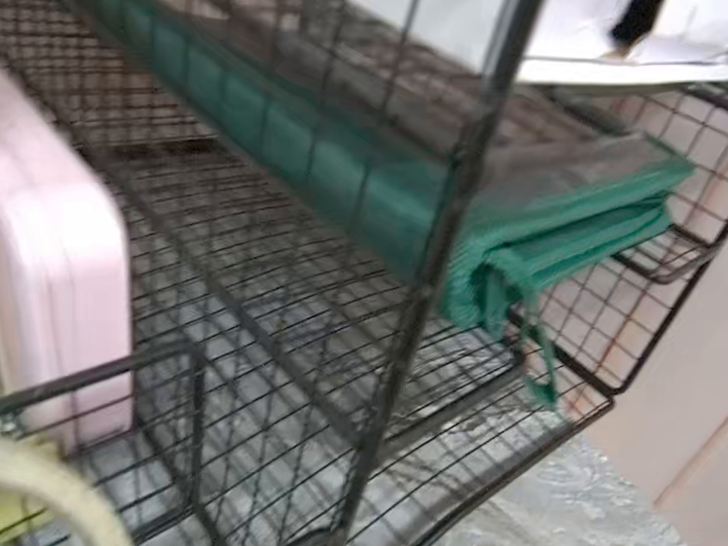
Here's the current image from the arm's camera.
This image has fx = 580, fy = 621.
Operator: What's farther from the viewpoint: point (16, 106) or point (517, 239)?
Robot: point (16, 106)
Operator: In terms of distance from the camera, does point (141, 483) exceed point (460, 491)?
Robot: No.
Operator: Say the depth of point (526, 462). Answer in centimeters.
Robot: 24.6
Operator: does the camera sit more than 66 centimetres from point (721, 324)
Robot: No.
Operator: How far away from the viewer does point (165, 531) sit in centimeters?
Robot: 18.5
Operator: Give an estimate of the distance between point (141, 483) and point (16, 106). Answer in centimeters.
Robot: 11.9
